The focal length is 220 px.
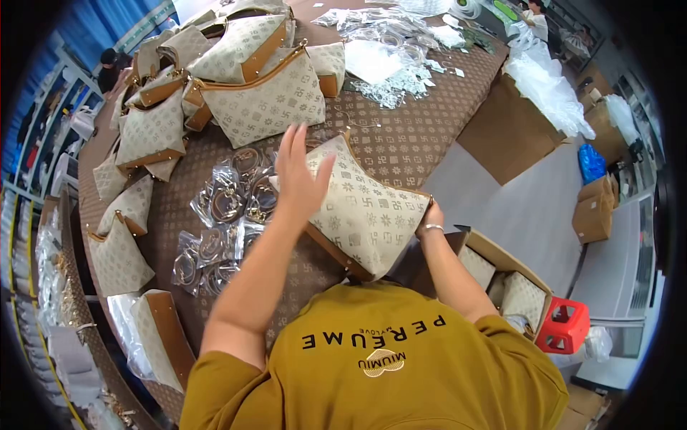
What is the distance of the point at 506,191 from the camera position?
1.18 meters

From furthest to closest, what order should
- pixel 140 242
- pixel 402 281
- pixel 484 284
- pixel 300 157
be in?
pixel 402 281
pixel 484 284
pixel 140 242
pixel 300 157

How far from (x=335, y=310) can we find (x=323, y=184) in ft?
0.58

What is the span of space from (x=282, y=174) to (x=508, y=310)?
1.06 metres

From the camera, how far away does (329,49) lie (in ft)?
1.76

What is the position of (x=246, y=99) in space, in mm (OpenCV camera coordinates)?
(-214, -289, 445)

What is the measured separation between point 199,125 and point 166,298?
0.54 meters

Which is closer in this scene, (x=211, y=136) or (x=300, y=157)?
(x=300, y=157)

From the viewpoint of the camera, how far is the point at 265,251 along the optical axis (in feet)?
0.94

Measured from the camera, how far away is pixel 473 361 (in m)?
0.15

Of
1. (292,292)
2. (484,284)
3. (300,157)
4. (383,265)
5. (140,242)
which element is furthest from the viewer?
(484,284)

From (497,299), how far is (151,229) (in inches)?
62.04

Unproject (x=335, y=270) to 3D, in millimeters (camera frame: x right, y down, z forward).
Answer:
(2, 120, 510)

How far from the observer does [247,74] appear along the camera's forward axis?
1.536 feet

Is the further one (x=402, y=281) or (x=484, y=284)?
(x=402, y=281)

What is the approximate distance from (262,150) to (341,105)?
0.27 metres

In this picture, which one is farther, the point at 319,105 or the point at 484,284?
the point at 484,284

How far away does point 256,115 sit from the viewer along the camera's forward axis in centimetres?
47.6

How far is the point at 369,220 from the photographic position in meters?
0.38

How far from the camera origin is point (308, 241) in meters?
0.52

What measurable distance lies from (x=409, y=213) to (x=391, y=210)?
43 mm

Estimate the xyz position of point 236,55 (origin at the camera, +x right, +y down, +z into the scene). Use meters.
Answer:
(-0.252, -0.417, 0.403)

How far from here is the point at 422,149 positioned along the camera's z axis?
55.6 centimetres
